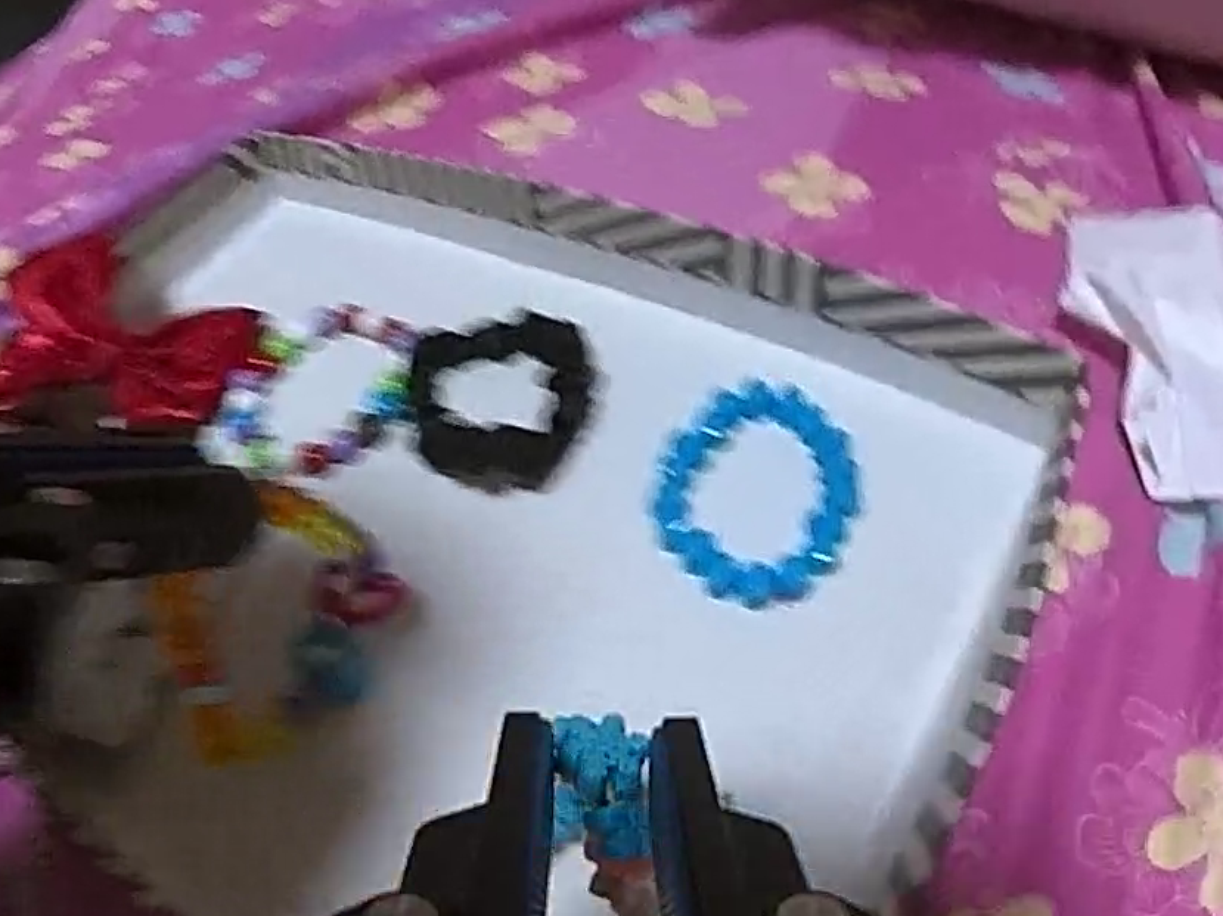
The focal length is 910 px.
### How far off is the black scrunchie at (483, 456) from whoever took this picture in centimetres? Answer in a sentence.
It's roughly 24.9 cm from the lens.

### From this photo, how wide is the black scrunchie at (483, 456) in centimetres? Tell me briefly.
About 5.5 cm.

